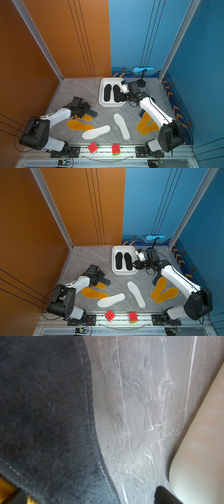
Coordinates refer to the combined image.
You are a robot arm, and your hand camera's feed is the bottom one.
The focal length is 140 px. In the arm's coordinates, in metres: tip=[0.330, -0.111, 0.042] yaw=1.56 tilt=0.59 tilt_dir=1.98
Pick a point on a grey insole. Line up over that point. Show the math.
Grey insole: pixel (15, 389)
Spot straight below the gripper: (78, 476)
Offset right in the picture ≈ -0.037 m
Offset up in the picture ≈ 0.067 m
Picture right, in the arm's axes = (cos(yaw), sin(yaw)) = (cos(1.56), sin(1.56)) = (0.011, 1.000)
Picture up, in the arm's axes = (-sin(yaw), cos(yaw)) = (-1.000, 0.011)
Move = offset right × picture right + offset up × picture up = -0.037 × (0.011, 1.000) + 0.067 × (-1.000, 0.011) = (-0.067, -0.036) m
New position = tip + move = (0.330, -0.111) + (-0.067, -0.036) = (0.263, -0.147) m
Distance to move = √((-0.067)² + (-0.036)²) = 0.076 m
Lined up before the move (within 0.02 m)? 0.076 ≥ 0.02, so no
